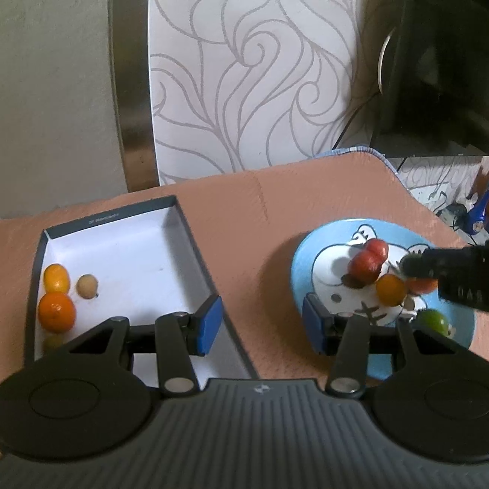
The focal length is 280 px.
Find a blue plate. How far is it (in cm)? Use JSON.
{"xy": [323, 255], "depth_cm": 29.9}
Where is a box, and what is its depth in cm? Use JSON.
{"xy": [143, 257], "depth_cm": 29.1}
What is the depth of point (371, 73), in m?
0.54
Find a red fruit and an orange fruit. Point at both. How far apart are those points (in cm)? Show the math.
Red fruit: at (365, 265), depth ≈ 26.9 cm
Orange fruit: at (55, 306), depth ≈ 19.2 cm
Difference across the image ≈ 28.6 cm
Depth difference = 26.9 - 19.2 = 7.7 cm
Straight-line distance = √(difference across the image² + depth difference²) = √(28.6² + 7.7²) = 29.6 cm
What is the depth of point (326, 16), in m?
0.42
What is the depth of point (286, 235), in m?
0.34
